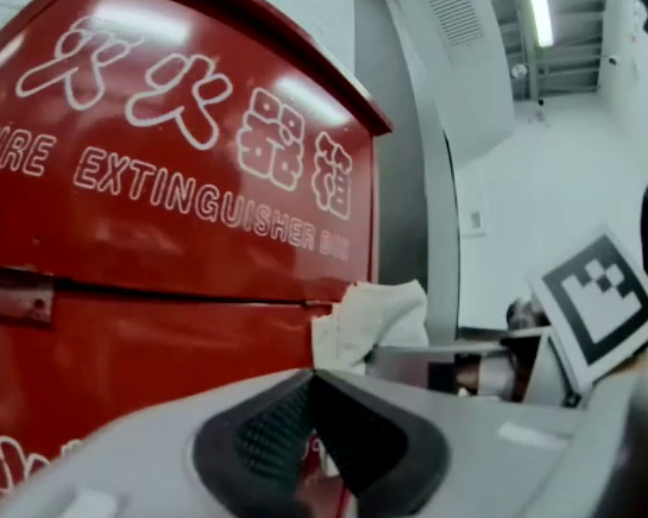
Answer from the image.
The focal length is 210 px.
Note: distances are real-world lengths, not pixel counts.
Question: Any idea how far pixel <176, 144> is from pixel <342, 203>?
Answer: 12.9 cm

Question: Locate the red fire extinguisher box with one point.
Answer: <127, 232>

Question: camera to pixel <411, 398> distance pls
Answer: 6.5 cm

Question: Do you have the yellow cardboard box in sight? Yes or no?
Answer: no

